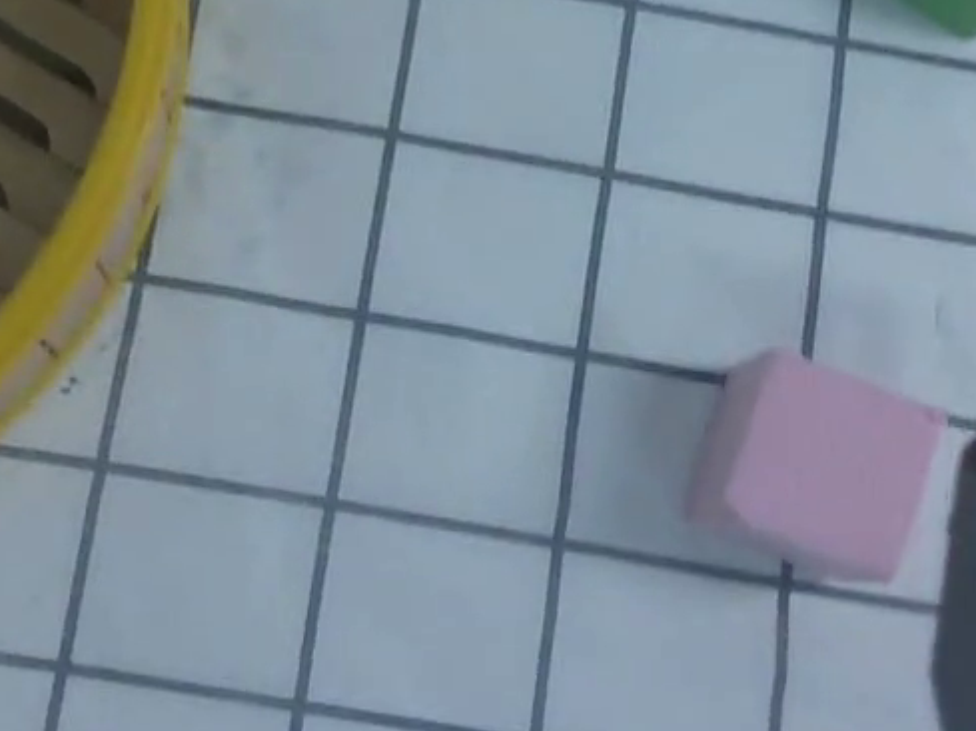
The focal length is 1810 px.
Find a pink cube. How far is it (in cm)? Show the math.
Location: (819, 446)
Edge pixels: (709, 430), (918, 502)
Size in pixels = √((918 - 709)² + (502 - 430)²) = 221 px
True size ≈ 4.2 cm
Distance = focal length · true size / size in pixels = 1810 · 4.2 / 221 = 34.4 cm
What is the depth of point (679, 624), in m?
0.375
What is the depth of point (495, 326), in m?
0.388
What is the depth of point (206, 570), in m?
0.373
